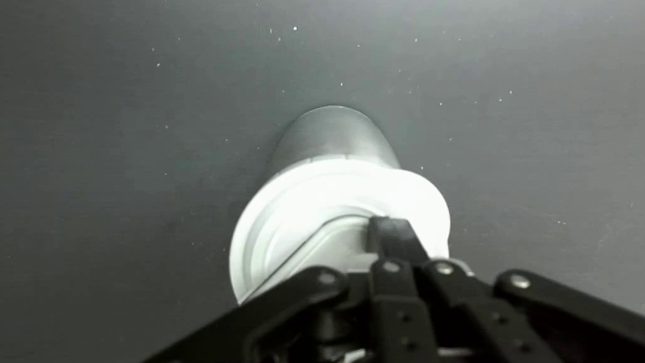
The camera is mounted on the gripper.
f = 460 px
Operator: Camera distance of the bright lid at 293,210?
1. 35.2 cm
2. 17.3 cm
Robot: 2.
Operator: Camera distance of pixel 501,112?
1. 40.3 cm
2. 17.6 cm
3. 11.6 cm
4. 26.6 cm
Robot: 1.
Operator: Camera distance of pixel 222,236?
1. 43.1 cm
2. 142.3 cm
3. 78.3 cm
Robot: 1.
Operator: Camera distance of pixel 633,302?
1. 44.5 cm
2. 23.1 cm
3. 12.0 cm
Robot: 1.
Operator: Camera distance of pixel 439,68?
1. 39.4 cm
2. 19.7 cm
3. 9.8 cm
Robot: 1.
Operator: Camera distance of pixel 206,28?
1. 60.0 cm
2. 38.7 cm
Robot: 2.
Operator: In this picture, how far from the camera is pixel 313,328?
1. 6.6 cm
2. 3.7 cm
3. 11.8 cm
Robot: 3.
